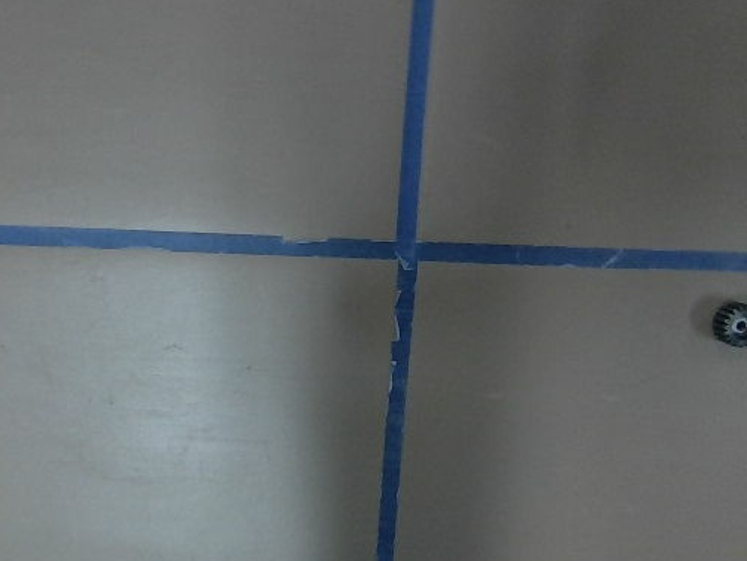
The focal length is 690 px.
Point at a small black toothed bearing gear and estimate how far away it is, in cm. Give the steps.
Position in the image: (738, 323)
Endpoints: (733, 344), (743, 304)
Span in pixels = √((743 - 733)² + (344 - 304)²) = 41 px
Physical span ≈ 2.1 cm
Distance from the camera = focal length · physical span / span in pixels = 690 · 2.1 / 41 = 35.3 cm
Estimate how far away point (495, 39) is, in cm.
33.0
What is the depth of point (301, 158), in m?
0.343
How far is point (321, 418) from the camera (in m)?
0.370
